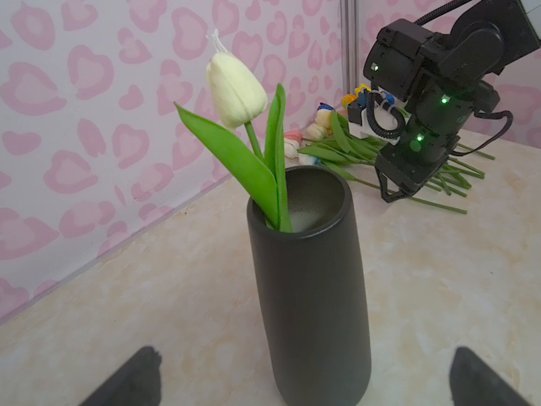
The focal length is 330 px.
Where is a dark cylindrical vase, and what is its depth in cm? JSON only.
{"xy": [308, 261], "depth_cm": 19.8}
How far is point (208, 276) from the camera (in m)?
0.45
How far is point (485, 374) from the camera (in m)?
0.08
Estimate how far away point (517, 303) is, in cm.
36.6
